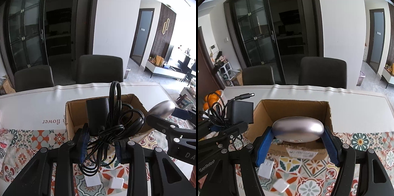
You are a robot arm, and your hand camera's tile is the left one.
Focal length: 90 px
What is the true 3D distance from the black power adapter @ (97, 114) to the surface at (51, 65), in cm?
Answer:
About 279.3 cm.
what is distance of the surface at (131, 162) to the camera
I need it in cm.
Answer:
About 5.8 cm.
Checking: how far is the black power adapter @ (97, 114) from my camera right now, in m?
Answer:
About 0.100 m.
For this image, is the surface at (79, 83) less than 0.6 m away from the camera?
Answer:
No.
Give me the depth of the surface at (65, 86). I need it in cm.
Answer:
About 56.0 cm.
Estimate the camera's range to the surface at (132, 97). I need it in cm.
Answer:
About 32.6 cm.
